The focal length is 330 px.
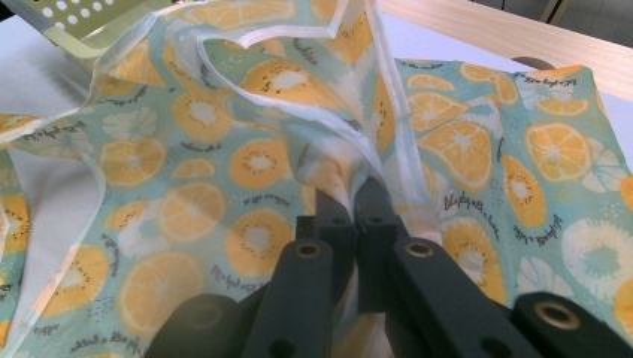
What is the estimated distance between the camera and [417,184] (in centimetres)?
11.5

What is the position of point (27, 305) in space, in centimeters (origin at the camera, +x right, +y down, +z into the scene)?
(-18.6, 8.2, 20.8)

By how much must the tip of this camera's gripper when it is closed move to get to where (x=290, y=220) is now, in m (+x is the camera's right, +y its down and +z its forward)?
(-0.026, 0.021, 0.100)

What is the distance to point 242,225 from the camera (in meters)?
0.217

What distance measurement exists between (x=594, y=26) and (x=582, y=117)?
1475 mm

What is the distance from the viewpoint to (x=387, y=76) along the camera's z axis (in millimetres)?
138

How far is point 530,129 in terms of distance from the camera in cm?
23.7

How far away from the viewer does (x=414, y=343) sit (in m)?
0.062

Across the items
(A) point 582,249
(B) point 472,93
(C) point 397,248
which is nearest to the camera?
(C) point 397,248

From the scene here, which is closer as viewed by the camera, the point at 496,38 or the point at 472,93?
the point at 472,93

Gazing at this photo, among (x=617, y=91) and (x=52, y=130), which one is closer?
(x=52, y=130)

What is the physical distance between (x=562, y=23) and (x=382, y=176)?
5.141 feet

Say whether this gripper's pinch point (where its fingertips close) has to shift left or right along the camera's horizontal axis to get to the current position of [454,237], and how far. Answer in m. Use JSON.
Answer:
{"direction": "right", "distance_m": 0.069}

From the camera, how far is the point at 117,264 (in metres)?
0.212

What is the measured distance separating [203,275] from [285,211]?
0.214ft

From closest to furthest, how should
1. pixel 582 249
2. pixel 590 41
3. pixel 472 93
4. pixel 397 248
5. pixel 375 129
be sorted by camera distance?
pixel 397 248, pixel 375 129, pixel 582 249, pixel 472 93, pixel 590 41

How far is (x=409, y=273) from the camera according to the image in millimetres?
63

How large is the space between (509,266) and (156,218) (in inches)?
8.86

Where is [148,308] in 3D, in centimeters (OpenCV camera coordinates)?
(-10.1, 7.8, 19.5)

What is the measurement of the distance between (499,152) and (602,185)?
0.069m

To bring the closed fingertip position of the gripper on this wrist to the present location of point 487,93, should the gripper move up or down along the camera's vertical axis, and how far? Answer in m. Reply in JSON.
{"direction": "up", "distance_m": 0.070}

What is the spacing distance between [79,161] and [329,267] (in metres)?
0.287

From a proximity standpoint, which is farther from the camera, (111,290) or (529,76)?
(529,76)

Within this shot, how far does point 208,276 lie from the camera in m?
0.203

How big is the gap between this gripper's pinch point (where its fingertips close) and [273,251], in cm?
10.7

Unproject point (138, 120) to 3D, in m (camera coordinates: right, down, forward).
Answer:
(-0.123, -0.041, 0.224)

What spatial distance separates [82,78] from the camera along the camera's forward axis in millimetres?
331
